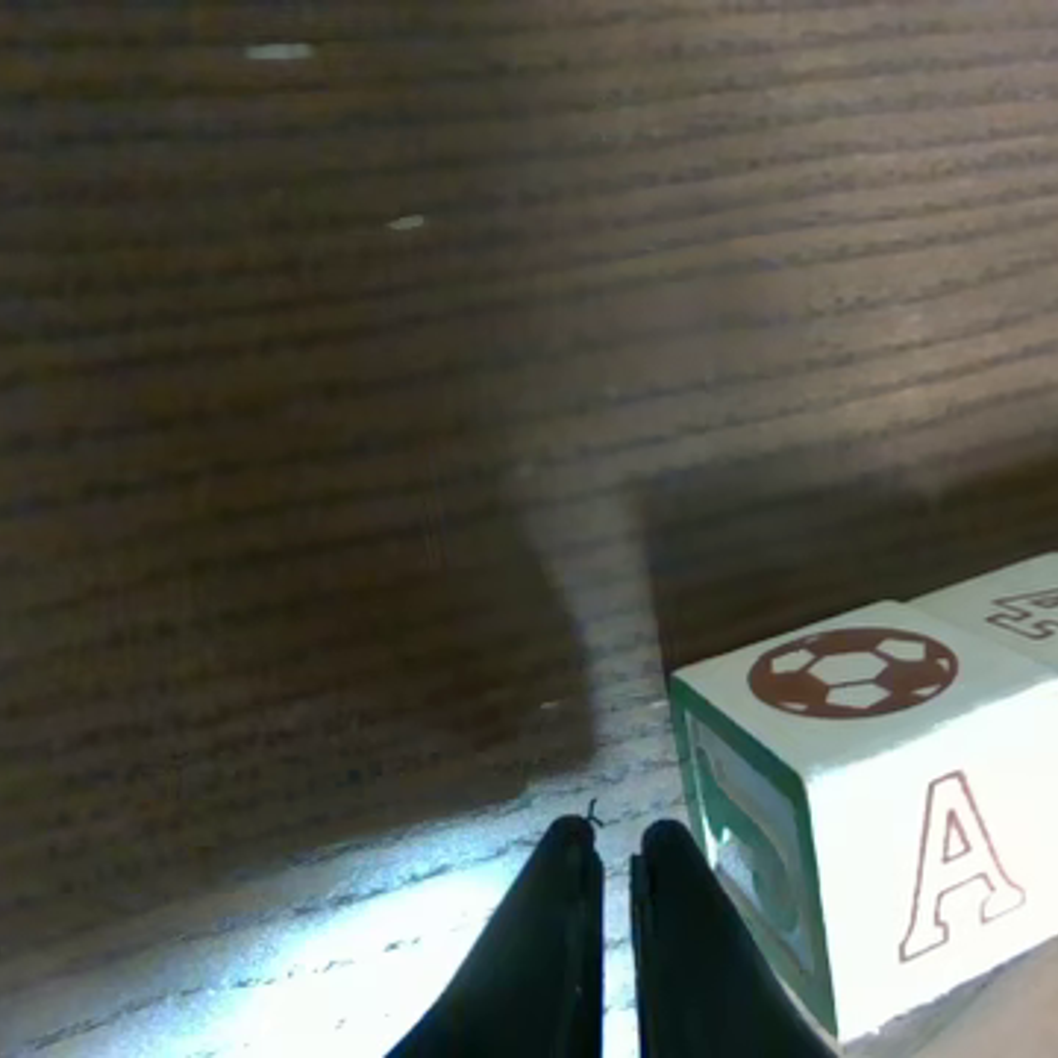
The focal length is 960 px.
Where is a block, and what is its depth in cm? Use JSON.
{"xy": [889, 768], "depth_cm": 8.5}
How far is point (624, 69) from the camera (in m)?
0.096
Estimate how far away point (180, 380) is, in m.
0.086
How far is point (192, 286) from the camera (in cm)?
8.5
